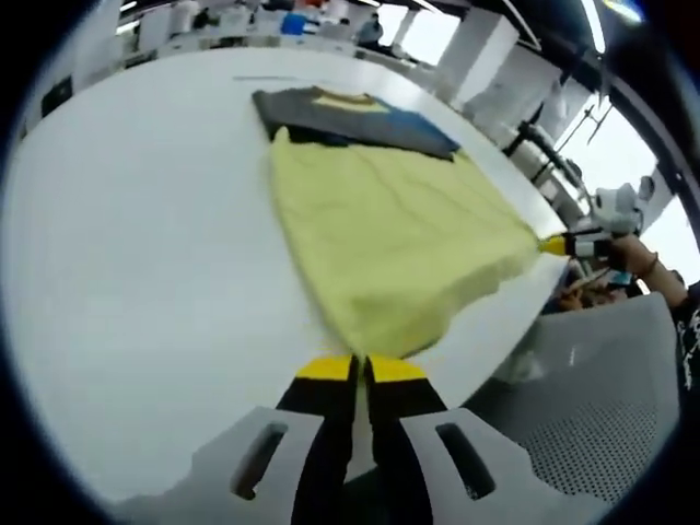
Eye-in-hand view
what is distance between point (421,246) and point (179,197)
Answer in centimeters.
Around 19.4 centimeters
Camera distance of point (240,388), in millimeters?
Around 90 millimeters
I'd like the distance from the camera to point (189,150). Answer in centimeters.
Around 16.3 centimeters
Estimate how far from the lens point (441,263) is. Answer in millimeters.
Around 173 millimeters
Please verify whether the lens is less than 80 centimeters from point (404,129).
Yes
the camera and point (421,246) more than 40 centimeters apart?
No
